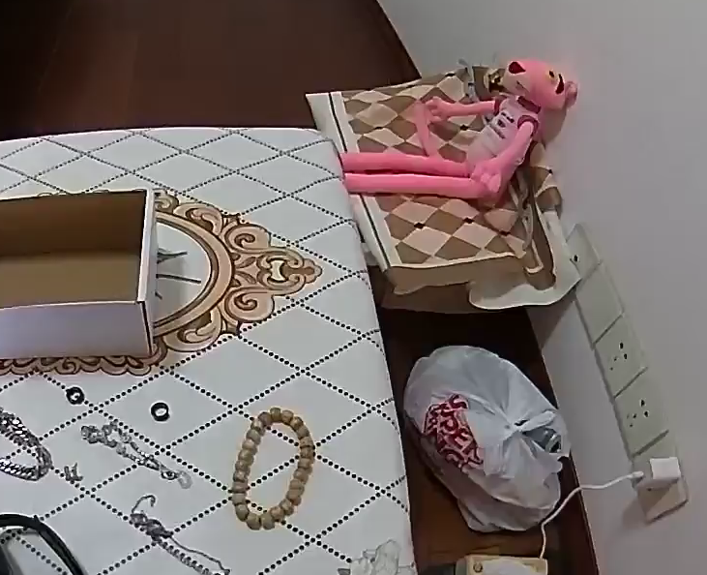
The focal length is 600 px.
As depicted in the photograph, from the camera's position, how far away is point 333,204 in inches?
23.35

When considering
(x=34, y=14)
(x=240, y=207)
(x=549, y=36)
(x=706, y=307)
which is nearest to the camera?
(x=240, y=207)

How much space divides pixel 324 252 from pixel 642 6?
0.582 m

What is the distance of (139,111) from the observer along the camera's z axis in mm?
1371

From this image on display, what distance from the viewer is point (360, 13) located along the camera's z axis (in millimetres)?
1923

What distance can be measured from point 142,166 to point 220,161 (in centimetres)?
8.0

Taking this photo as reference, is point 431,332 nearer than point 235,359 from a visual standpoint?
No

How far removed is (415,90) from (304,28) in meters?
0.848

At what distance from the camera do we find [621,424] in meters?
0.768

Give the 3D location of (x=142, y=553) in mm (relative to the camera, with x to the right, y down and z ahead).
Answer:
(-139, 175, 351)

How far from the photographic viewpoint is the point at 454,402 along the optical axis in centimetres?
81.2

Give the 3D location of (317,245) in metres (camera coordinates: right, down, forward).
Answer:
(-0.032, -0.039, 0.554)

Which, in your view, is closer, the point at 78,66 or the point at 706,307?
the point at 706,307

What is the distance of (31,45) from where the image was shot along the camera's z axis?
1542 mm

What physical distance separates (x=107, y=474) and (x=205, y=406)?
90 mm

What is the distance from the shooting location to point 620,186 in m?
0.787

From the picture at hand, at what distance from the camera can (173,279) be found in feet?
1.640

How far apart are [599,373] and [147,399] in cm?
66.4

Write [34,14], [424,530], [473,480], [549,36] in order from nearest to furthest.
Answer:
[473,480], [424,530], [549,36], [34,14]

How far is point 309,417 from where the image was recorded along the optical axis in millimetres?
441

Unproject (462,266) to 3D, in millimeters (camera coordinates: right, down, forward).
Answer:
(164, -35, 890)

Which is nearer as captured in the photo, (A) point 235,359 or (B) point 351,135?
(A) point 235,359

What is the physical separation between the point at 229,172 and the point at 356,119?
1.704 ft
